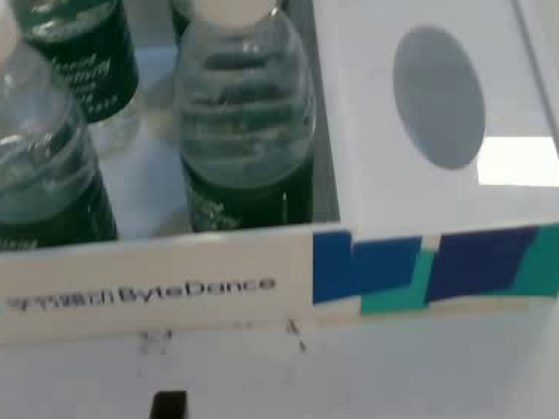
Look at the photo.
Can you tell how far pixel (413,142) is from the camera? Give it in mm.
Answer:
417 mm
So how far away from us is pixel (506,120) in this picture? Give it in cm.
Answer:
42.1 cm
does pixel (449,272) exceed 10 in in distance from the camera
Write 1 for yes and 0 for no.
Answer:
1
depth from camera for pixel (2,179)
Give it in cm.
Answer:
35.5 cm
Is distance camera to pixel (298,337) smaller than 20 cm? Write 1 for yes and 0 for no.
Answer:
0
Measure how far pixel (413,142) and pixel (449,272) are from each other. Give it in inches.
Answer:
2.5 in
